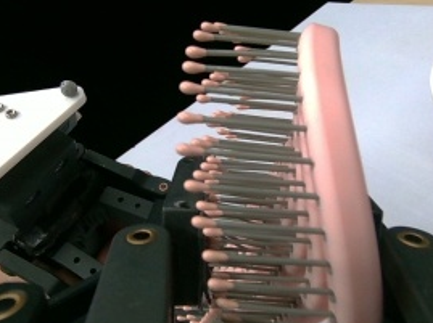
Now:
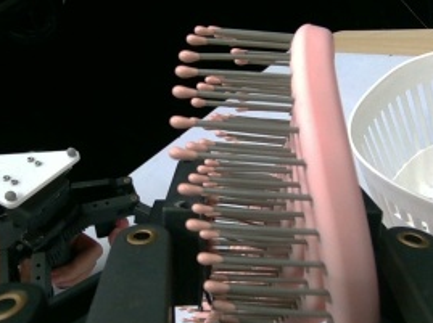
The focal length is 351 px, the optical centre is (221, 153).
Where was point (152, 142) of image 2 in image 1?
[168, 103]
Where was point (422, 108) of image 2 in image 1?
out of view
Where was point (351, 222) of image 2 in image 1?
on the gripper
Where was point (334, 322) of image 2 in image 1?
on the gripper
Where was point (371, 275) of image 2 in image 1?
on the gripper
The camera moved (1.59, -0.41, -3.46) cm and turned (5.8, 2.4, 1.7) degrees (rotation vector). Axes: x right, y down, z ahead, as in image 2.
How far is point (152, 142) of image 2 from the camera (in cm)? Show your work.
Match in image 1: (168, 103)
Lens distortion: small
With the camera's turn undone = (168, 103) rotated by (-5.8, -2.4, -1.7) degrees = (152, 140)
Disparity in y = 140 - 142 = -2 px, too small to triangulate
Estimated depth: about 109.7 cm
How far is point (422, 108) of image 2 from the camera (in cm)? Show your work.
Match in image 1: out of view, so can't triangulate
Estimated depth: about 23.8 cm
